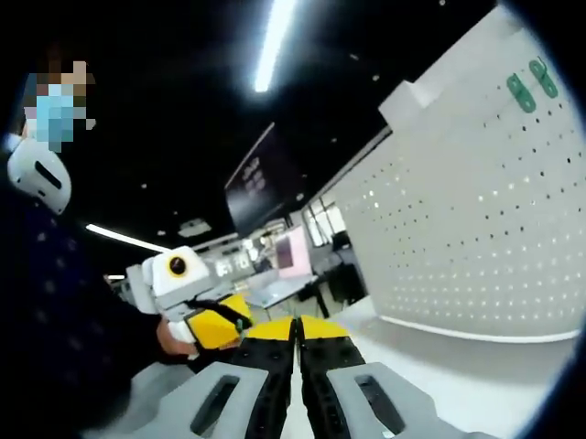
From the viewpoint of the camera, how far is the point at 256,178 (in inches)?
33.49

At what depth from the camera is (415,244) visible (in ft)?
0.955

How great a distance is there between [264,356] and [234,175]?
105.0 cm

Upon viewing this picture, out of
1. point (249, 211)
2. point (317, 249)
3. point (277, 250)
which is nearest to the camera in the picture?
point (249, 211)

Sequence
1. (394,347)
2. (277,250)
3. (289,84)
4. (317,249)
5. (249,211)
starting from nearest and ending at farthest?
(394,347), (249,211), (277,250), (289,84), (317,249)

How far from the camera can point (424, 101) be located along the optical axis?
5.826ft

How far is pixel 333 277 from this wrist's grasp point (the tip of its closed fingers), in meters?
2.619

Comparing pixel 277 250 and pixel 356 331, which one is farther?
pixel 277 250

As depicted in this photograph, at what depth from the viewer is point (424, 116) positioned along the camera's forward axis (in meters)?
0.195

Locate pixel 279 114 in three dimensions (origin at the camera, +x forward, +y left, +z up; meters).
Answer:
(2.230, 0.221, 1.454)

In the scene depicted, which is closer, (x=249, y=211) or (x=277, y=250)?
(x=249, y=211)

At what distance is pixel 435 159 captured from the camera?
0.682ft

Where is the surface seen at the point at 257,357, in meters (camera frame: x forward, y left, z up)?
(0.063, 0.015, -0.052)

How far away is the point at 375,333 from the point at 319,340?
404mm

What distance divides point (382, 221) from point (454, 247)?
15.9cm

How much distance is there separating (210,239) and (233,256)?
88.9 cm

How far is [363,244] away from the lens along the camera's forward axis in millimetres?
438

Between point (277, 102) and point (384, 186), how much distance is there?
7.415ft

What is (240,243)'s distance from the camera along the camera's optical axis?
5685mm

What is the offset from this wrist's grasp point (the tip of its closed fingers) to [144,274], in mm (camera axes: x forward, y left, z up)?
(52, 200, -5)

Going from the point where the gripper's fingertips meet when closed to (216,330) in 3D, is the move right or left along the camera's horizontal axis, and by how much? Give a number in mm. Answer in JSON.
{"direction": "left", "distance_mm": 68}

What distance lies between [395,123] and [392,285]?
110.60 inches

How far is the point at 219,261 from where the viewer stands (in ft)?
18.033

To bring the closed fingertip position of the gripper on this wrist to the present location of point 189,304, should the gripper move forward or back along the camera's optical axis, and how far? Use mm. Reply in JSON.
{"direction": "forward", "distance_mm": 56}

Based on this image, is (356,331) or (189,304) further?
(356,331)

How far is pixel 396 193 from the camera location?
0.302 m

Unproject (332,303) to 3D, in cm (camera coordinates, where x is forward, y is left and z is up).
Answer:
(270.8, -54.0, -115.5)
